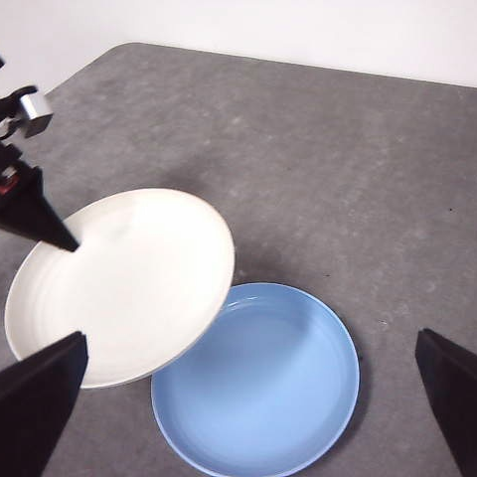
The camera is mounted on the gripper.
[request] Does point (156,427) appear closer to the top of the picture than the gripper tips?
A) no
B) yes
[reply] A
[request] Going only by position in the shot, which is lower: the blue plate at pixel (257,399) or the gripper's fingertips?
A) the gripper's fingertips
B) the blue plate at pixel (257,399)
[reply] B
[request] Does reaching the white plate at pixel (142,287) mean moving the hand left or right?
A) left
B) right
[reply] A
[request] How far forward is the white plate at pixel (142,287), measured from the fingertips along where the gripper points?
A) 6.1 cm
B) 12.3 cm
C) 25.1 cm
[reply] C
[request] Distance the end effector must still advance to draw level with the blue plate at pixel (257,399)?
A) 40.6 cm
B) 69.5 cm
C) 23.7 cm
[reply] C
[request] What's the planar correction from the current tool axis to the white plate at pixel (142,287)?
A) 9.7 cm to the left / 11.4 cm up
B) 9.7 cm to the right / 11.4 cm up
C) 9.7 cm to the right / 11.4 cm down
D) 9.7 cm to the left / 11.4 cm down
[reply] D
